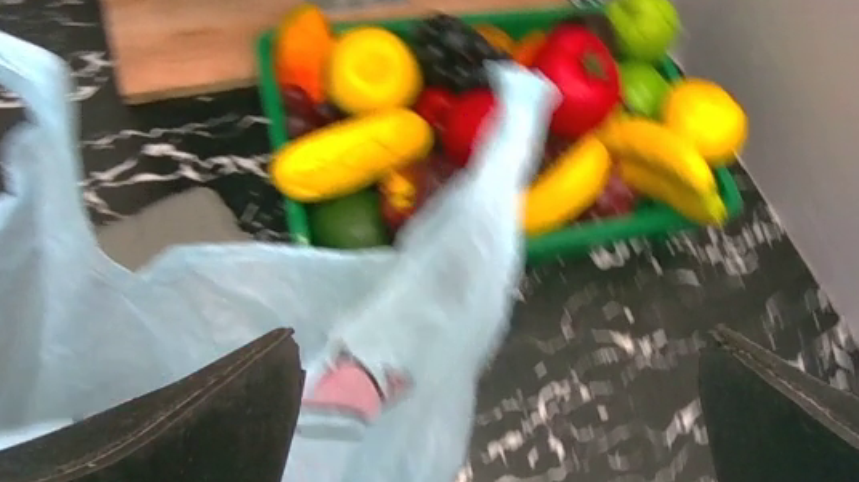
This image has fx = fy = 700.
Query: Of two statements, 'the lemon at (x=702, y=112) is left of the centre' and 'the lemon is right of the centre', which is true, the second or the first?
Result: the second
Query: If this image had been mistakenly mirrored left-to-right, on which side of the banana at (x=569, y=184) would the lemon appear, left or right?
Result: left
